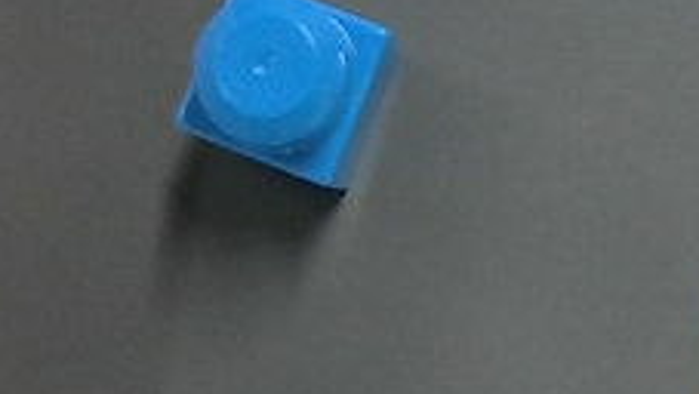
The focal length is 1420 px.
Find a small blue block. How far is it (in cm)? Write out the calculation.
Position in the image: (287, 78)
Edge pixels: (198, 47), (370, 113)
Apparent span = √((370 - 198)² + (113 - 47)²) = 184 px
Physical span ≈ 3.4 cm
Distance from the camera = focal length × physical span / apparent span = 1420 × 3.4 / 184 = 26.2 cm
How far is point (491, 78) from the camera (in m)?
0.301
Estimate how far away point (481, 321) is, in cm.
29.4
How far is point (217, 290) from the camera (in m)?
0.294
